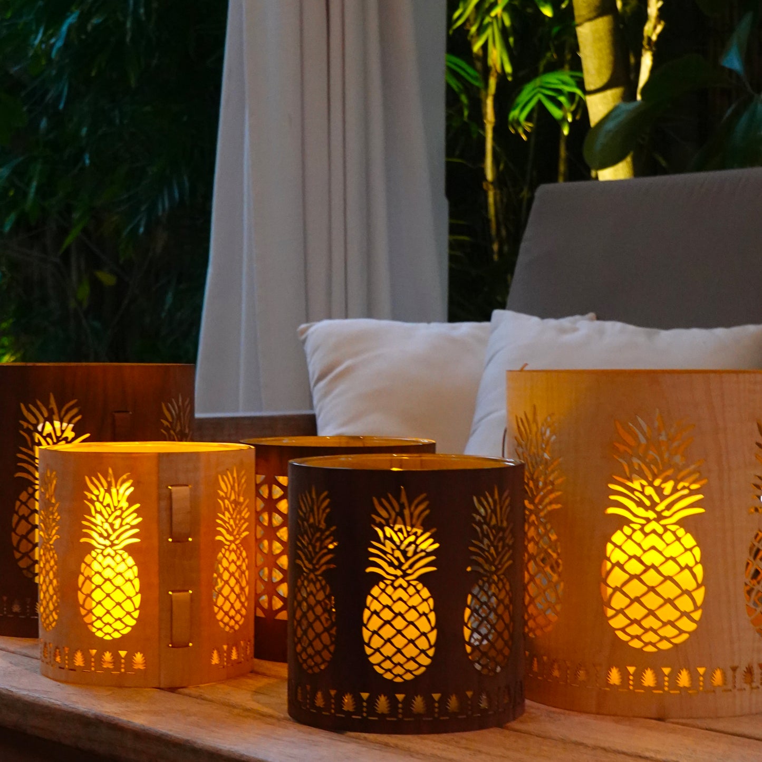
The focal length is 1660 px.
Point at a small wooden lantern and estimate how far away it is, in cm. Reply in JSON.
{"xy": [405, 594], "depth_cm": 106.4}
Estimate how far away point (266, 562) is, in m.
1.259
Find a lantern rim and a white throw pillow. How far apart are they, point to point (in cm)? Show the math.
Lantern rim: at (405, 462), depth ≈ 119.0 cm
White throw pillow: at (396, 377), depth ≈ 252.0 cm
Gap across the image ≈ 6.4 cm
Depth gap = 252.0 − 119.0 = 133.0 cm
Distance = √(gap across the image² + depth gap²) = √(6.4² + 133.0²) = 133.2 cm
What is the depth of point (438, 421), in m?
2.501
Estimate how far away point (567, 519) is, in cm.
112.0
